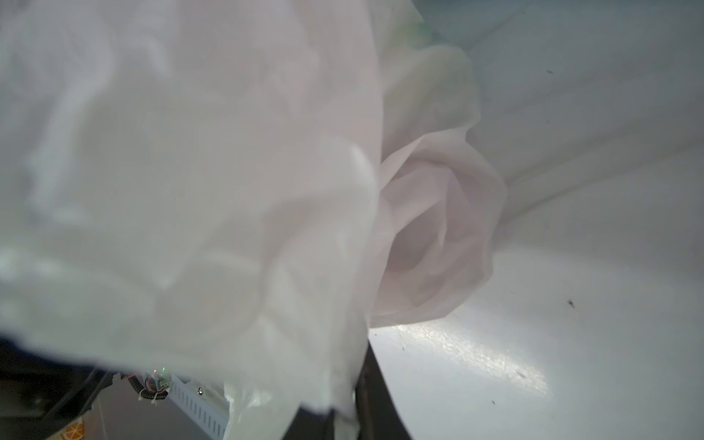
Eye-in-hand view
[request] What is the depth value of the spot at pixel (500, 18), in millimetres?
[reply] About 187 millimetres from the camera.
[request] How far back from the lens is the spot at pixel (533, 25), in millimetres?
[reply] Roughly 178 millimetres.
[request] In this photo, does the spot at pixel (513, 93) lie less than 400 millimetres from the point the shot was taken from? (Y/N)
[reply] Y.
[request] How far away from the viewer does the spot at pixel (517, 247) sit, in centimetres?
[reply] The camera is 18.0 centimetres from the spot at pixel (517, 247).
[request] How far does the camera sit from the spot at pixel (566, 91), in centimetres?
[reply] About 16.8 centimetres.
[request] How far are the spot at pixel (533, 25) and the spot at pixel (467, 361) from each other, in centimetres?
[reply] The distance is about 24.1 centimetres.
